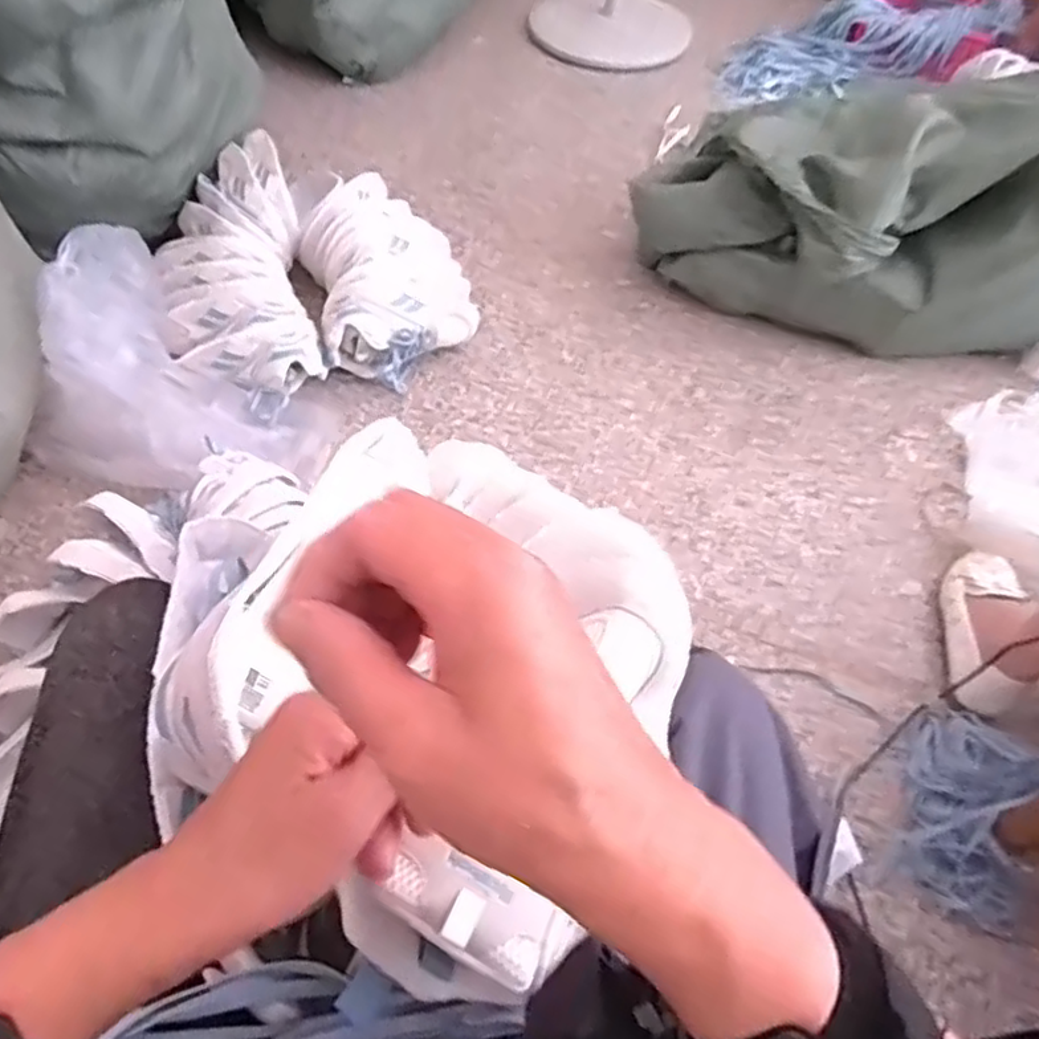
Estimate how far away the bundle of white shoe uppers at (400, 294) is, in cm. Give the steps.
Endpoints: (338, 179), (465, 340)
Real span ≈ 32.9 cm
Span in pixels = √((465 − 338)² + (340 − 179)²) = 205 px
Focal length ≈ 810 px
Distance = focal length × real span / span in pixels = 810 × 32.9 / 205 = 130.0 cm
